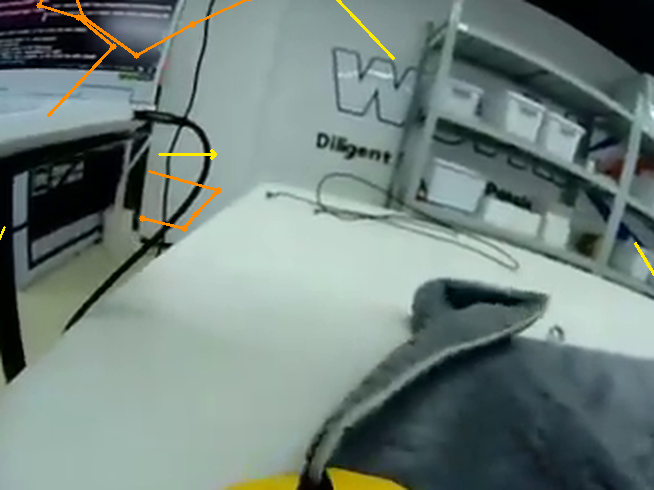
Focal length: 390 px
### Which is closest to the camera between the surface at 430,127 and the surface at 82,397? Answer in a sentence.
The surface at 82,397 sits closer.

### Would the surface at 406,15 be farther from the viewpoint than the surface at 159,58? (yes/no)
yes

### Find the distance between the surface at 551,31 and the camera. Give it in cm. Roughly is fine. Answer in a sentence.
That's 248 cm.

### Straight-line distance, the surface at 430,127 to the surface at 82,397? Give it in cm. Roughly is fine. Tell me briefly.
Just about 214 cm.

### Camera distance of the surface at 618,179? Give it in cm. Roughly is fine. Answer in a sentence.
I'd say 266 cm.

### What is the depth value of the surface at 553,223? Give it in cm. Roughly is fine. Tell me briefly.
About 247 cm from the camera.

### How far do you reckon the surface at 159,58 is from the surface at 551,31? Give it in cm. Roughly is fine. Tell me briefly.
Roughly 344 cm in a straight line.

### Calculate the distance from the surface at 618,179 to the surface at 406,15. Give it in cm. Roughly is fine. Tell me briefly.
Around 221 cm.

